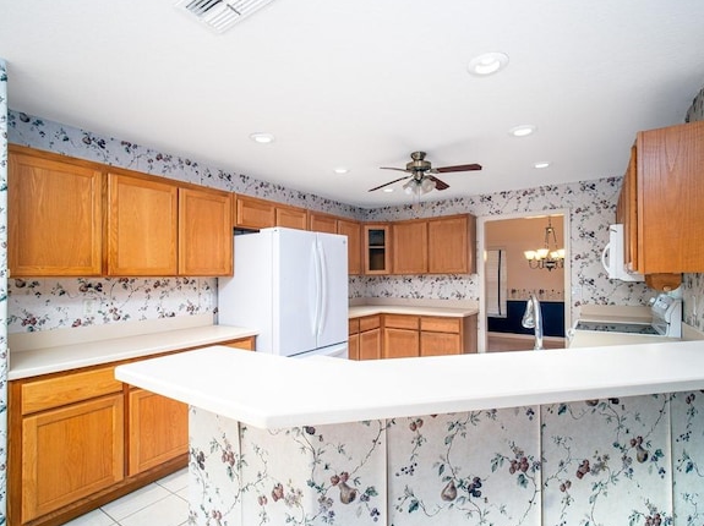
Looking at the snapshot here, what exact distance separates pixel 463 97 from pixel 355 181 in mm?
1930

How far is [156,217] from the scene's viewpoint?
2.68 meters

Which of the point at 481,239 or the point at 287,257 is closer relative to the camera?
the point at 287,257

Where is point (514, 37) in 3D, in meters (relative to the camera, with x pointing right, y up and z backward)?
(0.67, 0.93, -1.52)

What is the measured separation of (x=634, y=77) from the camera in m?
1.84

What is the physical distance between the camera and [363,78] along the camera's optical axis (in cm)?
184

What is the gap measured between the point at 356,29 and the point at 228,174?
2.46m

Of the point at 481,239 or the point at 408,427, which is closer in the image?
the point at 408,427

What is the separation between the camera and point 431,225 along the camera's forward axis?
478cm

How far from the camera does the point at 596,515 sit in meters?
1.28

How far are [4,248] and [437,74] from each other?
2.19m

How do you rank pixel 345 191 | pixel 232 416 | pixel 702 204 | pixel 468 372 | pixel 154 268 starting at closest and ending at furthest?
pixel 232 416 → pixel 468 372 → pixel 702 204 → pixel 154 268 → pixel 345 191

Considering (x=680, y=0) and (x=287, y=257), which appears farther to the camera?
(x=287, y=257)

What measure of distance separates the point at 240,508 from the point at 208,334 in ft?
5.98

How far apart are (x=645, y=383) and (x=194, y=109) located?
243 cm

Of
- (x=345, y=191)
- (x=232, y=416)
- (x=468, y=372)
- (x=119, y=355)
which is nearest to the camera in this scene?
(x=232, y=416)

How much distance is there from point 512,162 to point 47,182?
335cm

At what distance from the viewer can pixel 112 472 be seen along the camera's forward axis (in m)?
2.20

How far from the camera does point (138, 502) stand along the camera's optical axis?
224 cm

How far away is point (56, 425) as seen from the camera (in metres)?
1.98

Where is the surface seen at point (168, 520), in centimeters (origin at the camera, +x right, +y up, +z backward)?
(-101, -141, -207)

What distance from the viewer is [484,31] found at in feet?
4.84

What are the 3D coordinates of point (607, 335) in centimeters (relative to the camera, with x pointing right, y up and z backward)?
(181, -51, -265)
